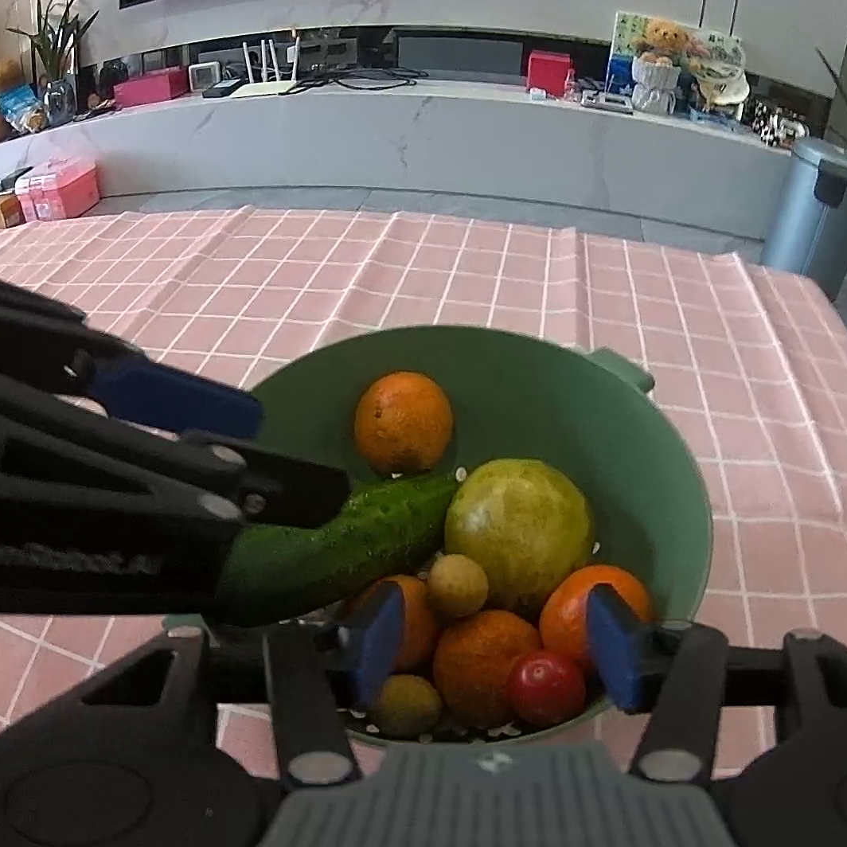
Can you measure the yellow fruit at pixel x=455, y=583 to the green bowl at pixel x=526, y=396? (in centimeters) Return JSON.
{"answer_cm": 10.7}

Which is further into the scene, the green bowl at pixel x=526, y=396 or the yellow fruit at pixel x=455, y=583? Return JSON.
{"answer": "green bowl"}

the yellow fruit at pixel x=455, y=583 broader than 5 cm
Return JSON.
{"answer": false}

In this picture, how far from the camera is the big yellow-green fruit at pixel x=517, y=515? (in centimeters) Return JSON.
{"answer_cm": 22.6}

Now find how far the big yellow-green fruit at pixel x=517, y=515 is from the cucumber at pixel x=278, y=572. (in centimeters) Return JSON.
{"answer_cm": 9.2}

